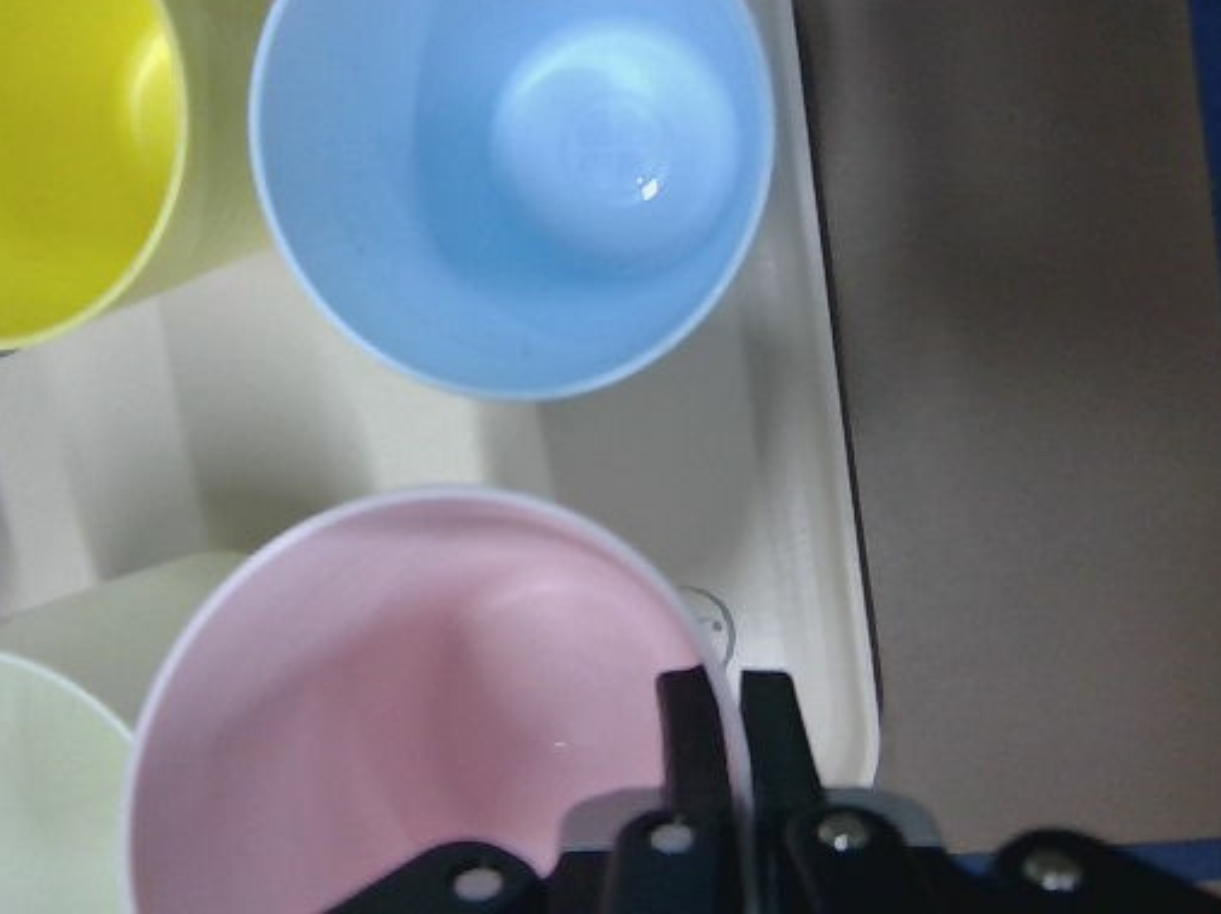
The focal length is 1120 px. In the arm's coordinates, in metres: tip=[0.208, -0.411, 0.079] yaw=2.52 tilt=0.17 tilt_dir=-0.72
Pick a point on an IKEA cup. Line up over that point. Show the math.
IKEA cup: at (418, 746)
Going straight down, the gripper lands at: (764, 563)
Gap right in the image ≈ -0.061 m
Gap up in the image ≈ -0.021 m
Image right, in the arm's axes = (cos(yaw), sin(yaw)) = (cos(2.52), sin(2.52)) = (-0.813, 0.582)
Image up, in the arm's axes = (-sin(yaw), cos(yaw)) = (-0.582, -0.813)
Move = gap right × image right + gap up × image up = -0.061 × (-0.813, 0.582) + (-0.021) × (-0.582, -0.813) = (0.062, -0.018) m
New position = tip + move = (0.208, -0.411) + (0.062, -0.018) = (0.270, -0.429) m
Length of the move = √(0.062² + (-0.018)²) = 0.065 m
Lined up to begin with (within 0.02 m)? 0.065 ≥ 0.02, so no
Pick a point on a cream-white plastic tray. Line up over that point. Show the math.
Cream-white plastic tray: at (824, 478)
Going straight down, the gripper lands at: (764, 563)
Gap right in the image ≈ 0.013 m
Gap up in the image ≈ 0.019 m
Image right, in the arm's axes = (cos(yaw), sin(yaw)) = (cos(2.52), sin(2.52)) = (-0.813, 0.582)
Image up, in the arm's axes = (-sin(yaw), cos(yaw)) = (-0.582, -0.813)
Move = gap right × image right + gap up × image up = 0.013 × (-0.813, 0.582) + 0.019 × (-0.582, -0.813) = (-0.022, -0.008) m
New position = tip + move = (0.208, -0.411) + (-0.022, -0.008) = (0.186, -0.419) m
Length of the move = √((-0.022)² + (-0.008)²) = 0.023 m
Lined up to begin with (within 0.02 m)? 0.023 ≥ 0.02, so no
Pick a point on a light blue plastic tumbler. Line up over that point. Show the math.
Light blue plastic tumbler: at (515, 121)
Going straight down, the gripper lands at: (764, 563)
Gap right in the image ≈ -0.050 m
Gap up in the image ≈ 0.096 m
Image right, in the arm's axes = (cos(yaw), sin(yaw)) = (cos(2.52), sin(2.52)) = (-0.813, 0.582)
Image up, in the arm's axes = (-sin(yaw), cos(yaw)) = (-0.582, -0.813)
Move = gap right × image right + gap up × image up = -0.050 × (-0.813, 0.582) + 0.096 × (-0.582, -0.813) = (-0.015, -0.107) m
New position = tip + move = (0.208, -0.411) + (-0.015, -0.107) = (0.193, -0.518) m
Length of the move = √((-0.015)² + (-0.107)²) = 0.108 m
Lined up to begin with (within 0.02 m)? 0.108 ≥ 0.02, so no
